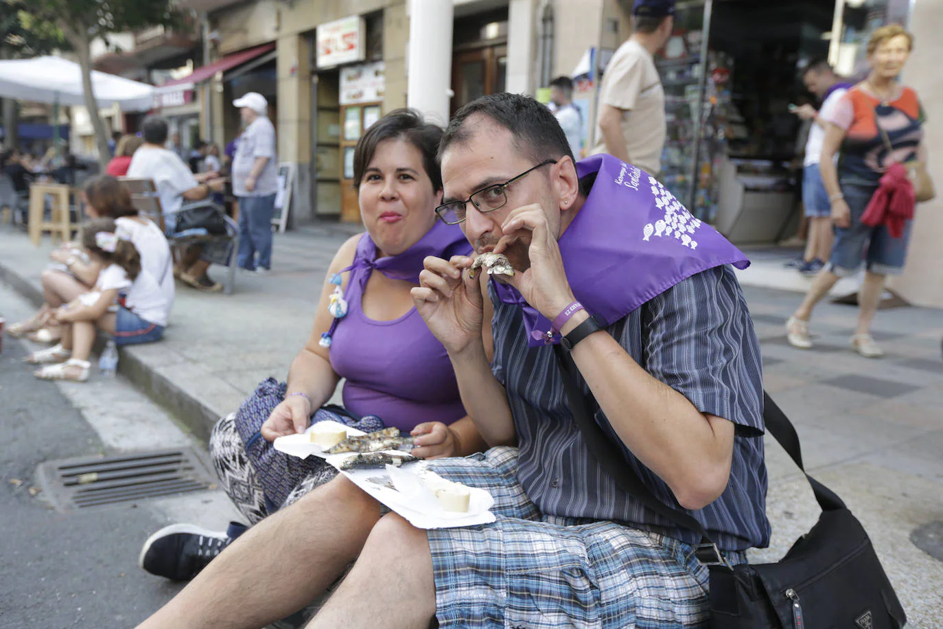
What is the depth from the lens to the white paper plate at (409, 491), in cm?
160.5
